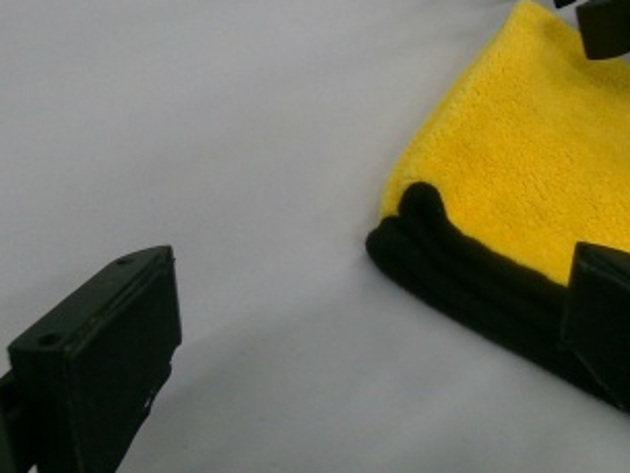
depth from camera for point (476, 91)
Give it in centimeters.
Maybe 18.8 centimeters.
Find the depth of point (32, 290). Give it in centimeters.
I'd estimate 12.7 centimeters.
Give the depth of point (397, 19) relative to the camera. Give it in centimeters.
Point (397, 19) sits about 22.0 centimeters away.
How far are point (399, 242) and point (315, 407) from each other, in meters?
roughly 0.059 meters
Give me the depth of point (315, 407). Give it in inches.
I'd say 4.7 inches.
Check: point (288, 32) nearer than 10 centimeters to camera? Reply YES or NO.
NO
